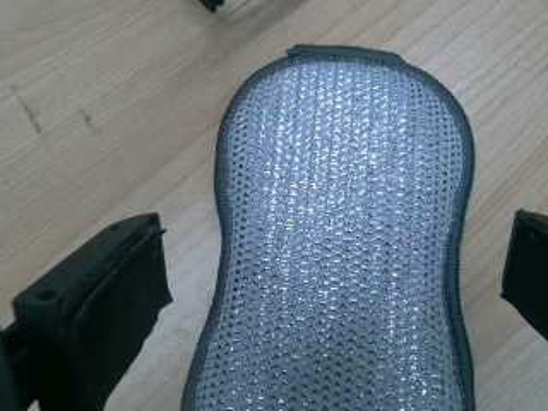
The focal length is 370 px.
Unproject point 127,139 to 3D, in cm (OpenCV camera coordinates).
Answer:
(-6.6, -3.0, 17.2)

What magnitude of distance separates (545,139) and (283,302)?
4.91 inches

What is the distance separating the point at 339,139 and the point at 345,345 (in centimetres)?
7.5

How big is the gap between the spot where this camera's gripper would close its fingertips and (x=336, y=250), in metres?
0.024

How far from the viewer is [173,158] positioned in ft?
0.548

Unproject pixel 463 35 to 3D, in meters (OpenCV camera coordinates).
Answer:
(0.084, -0.075, 0.159)

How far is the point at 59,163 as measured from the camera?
0.174 meters

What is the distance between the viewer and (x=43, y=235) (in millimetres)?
168

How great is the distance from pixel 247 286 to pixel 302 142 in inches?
2.28

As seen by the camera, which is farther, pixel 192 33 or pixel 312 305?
pixel 192 33

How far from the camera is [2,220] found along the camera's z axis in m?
0.172

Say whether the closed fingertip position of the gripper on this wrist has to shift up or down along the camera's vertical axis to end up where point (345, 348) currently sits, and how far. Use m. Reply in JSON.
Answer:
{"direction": "down", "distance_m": 0.041}

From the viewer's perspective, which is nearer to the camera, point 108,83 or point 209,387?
point 209,387

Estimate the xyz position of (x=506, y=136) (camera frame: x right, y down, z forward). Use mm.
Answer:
(96, -29, 148)

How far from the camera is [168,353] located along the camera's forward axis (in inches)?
5.89

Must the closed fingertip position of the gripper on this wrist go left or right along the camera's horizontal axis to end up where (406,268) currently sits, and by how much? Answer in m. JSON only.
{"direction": "right", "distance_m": 0.031}

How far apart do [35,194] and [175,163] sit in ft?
0.216

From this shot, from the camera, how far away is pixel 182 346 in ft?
0.490

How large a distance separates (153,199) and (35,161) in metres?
0.061

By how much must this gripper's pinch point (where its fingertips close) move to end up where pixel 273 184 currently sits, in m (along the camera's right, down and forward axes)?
(-0.016, -0.016, 0.028)

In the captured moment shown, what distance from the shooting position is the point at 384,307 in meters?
0.127

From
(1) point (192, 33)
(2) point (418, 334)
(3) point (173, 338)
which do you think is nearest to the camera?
(2) point (418, 334)

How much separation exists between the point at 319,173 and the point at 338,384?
0.074 metres

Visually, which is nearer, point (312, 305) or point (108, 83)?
point (312, 305)

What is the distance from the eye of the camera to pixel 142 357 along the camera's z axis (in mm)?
150

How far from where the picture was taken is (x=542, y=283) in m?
0.078

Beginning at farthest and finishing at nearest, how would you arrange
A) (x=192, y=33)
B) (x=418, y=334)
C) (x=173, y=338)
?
(x=192, y=33) > (x=173, y=338) > (x=418, y=334)
